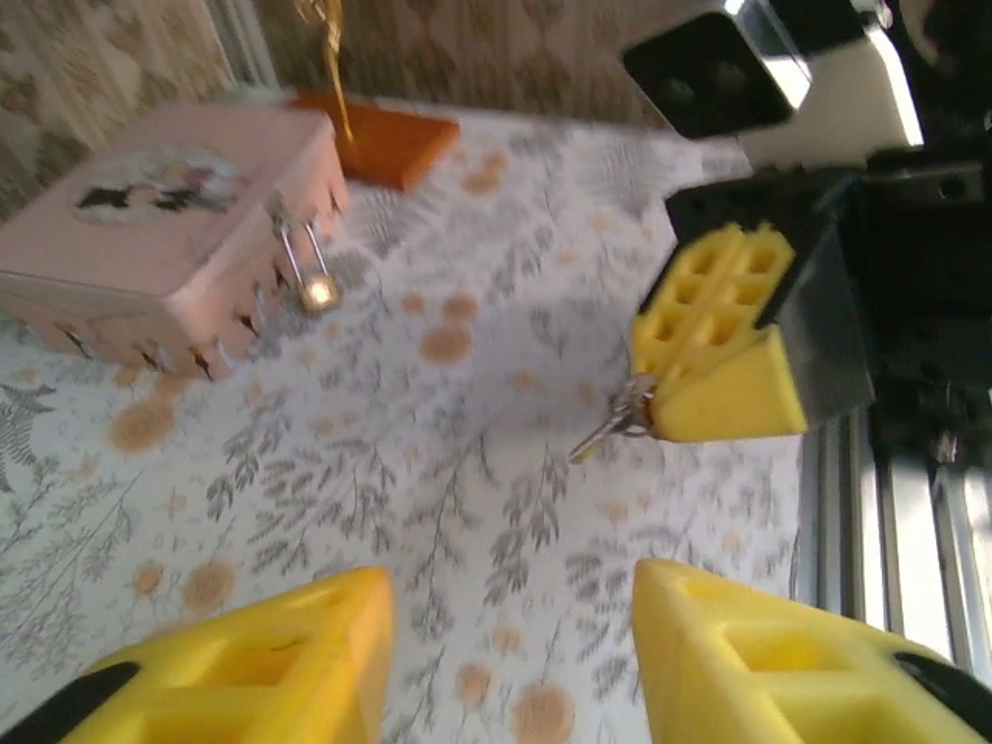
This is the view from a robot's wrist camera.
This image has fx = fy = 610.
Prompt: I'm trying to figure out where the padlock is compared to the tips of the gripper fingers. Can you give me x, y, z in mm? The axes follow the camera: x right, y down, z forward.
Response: (-147, -106, 385)

